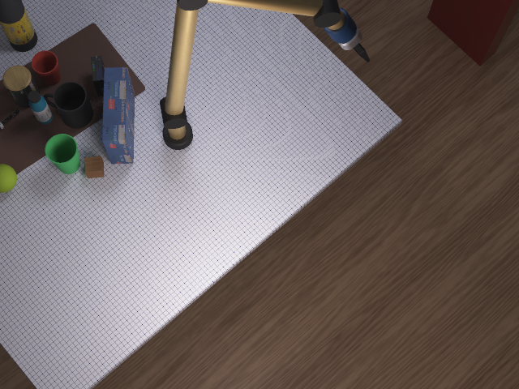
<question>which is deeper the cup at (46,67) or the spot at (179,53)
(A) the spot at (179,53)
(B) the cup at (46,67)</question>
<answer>(B) the cup at (46,67)</answer>
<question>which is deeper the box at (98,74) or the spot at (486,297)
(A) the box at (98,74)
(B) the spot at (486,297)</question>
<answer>(B) the spot at (486,297)</answer>
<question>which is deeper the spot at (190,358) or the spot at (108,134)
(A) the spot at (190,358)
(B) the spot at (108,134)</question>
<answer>(A) the spot at (190,358)</answer>
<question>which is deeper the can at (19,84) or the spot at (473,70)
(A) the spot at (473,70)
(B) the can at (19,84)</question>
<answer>(A) the spot at (473,70)</answer>
